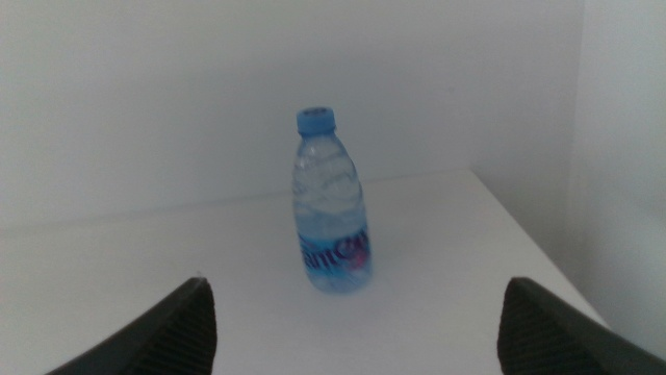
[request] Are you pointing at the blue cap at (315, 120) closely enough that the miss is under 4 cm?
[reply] yes
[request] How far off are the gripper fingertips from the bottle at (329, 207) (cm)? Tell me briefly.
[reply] The bottle at (329, 207) sits 27.8 cm from the gripper's fingertips.
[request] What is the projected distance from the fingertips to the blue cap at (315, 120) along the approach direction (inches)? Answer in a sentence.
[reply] Moving straight along its axis, the tool tip reaches the level of the blue cap at (315, 120) after 10.7 in.
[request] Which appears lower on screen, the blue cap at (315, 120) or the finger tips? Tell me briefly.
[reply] In the image, the finger tips appear lower than the blue cap at (315, 120).
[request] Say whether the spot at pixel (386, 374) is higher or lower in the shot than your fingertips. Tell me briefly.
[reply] The spot at pixel (386, 374) is lower in the shot.
